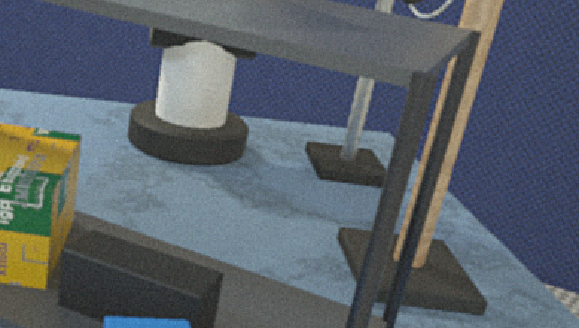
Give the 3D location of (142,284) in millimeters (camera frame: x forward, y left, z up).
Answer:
(475, 92, -75)

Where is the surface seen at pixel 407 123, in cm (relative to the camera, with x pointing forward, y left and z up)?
(35.4, -5.1, 1.8)

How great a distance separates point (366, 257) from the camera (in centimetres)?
37.8

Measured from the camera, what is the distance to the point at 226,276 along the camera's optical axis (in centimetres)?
58.9

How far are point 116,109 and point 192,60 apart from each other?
196 millimetres

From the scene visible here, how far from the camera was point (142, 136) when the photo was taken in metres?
0.825

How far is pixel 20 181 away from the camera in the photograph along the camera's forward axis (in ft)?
1.620

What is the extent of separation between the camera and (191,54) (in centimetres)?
81.0

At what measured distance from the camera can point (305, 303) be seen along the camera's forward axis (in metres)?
0.576

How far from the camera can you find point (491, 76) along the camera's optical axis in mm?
2819

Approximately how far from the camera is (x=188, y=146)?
81.3 cm
